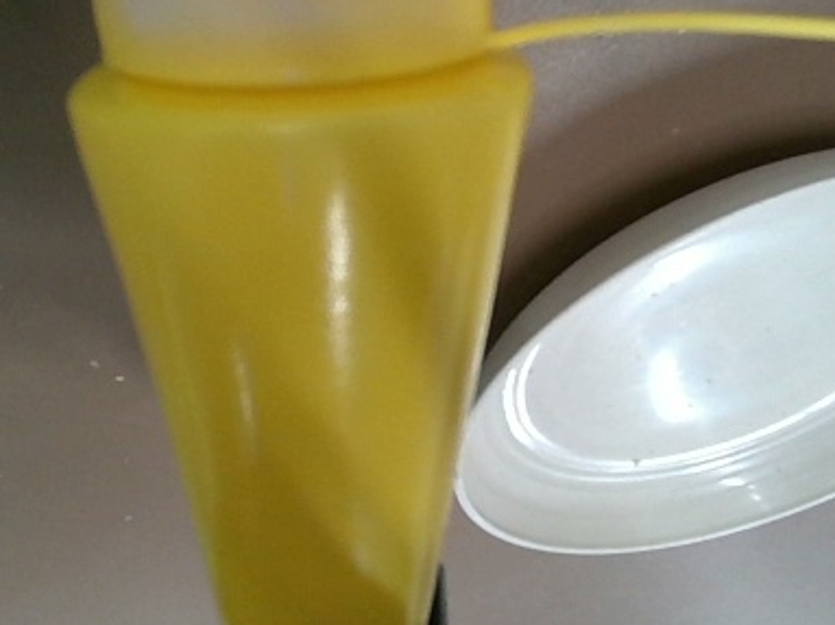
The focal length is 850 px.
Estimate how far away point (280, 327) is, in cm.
7.3
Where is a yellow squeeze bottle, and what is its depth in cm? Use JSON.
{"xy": [299, 116], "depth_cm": 6.5}
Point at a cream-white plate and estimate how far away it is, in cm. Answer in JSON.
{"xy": [785, 334], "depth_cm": 27.7}
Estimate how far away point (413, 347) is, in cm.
7.8
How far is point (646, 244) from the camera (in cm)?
19.7
